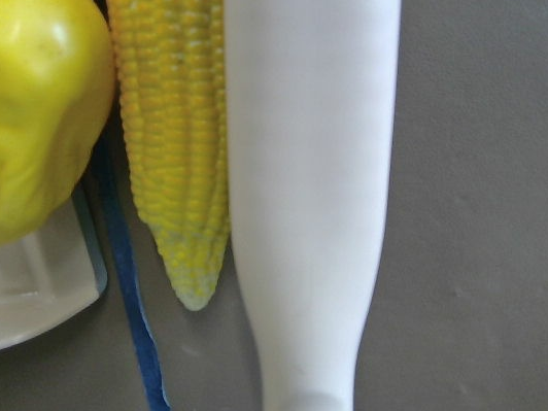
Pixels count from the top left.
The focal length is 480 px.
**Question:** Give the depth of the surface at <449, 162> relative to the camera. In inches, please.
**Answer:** ~7.0 inches

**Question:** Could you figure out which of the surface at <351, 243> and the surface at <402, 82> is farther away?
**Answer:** The surface at <402, 82>

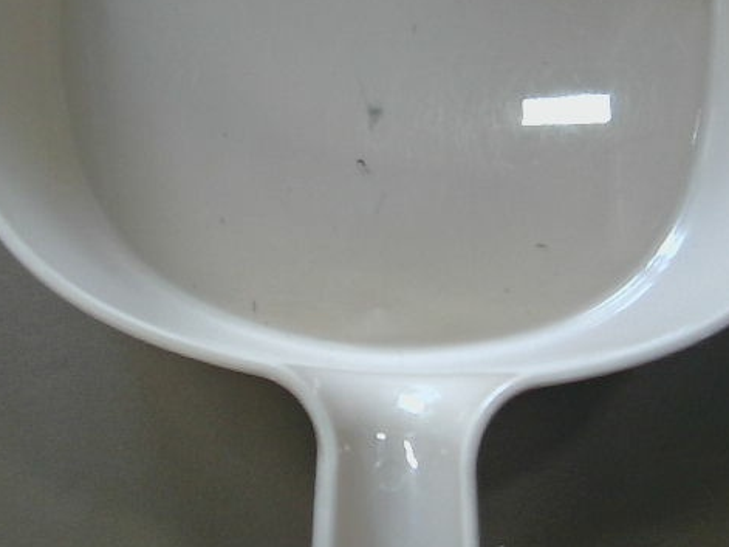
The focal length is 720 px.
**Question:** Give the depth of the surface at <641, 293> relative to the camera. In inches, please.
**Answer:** ~8.2 inches

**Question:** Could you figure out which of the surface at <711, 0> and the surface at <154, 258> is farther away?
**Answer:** The surface at <711, 0>

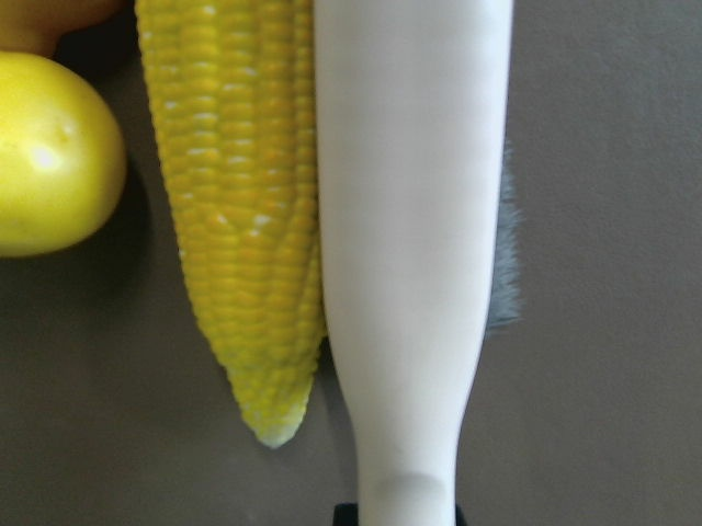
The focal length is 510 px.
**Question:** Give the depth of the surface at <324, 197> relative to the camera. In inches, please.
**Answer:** ~4.0 inches

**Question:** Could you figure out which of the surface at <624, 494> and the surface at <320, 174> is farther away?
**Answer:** The surface at <624, 494>

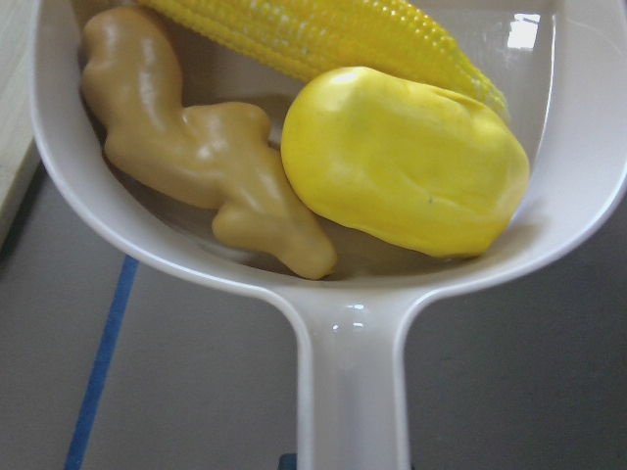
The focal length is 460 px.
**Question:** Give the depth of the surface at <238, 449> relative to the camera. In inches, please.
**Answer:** ~11.2 inches

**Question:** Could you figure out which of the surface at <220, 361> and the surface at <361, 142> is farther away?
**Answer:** The surface at <220, 361>

